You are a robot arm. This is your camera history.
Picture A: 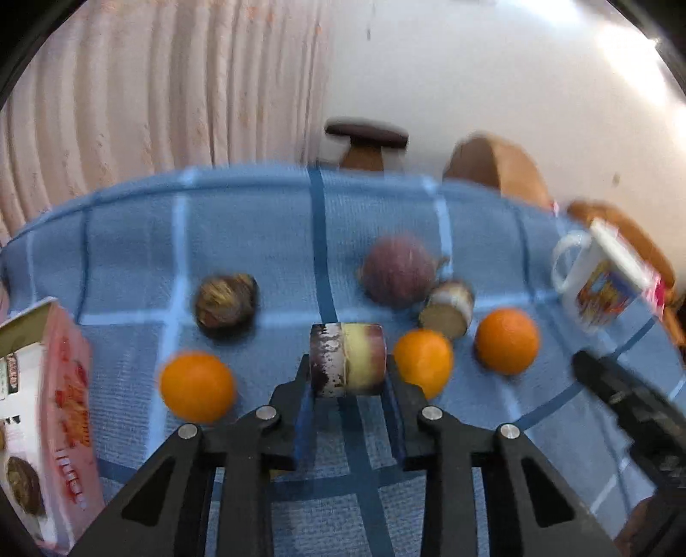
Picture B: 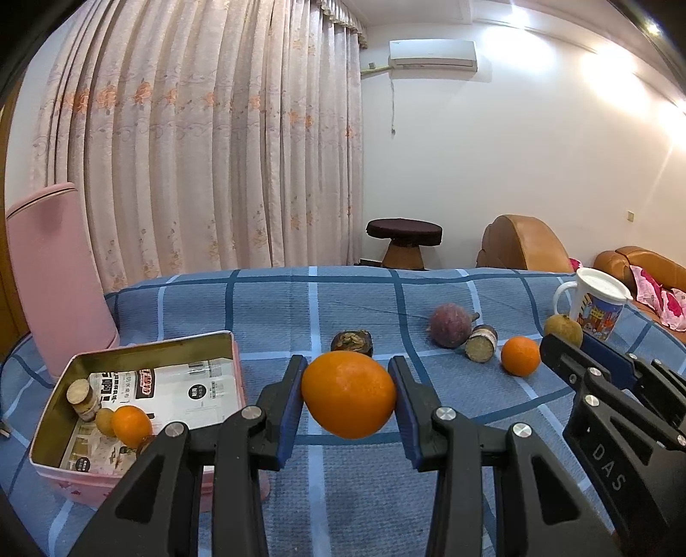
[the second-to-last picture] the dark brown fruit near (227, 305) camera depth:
13.8 cm.
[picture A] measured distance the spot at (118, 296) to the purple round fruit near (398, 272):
20.3 cm.
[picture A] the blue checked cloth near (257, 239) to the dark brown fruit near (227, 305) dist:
6.0 cm.
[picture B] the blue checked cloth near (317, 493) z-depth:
13.3 cm.
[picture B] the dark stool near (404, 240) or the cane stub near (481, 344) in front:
The cane stub.
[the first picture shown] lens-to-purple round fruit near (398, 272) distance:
15.5 cm.
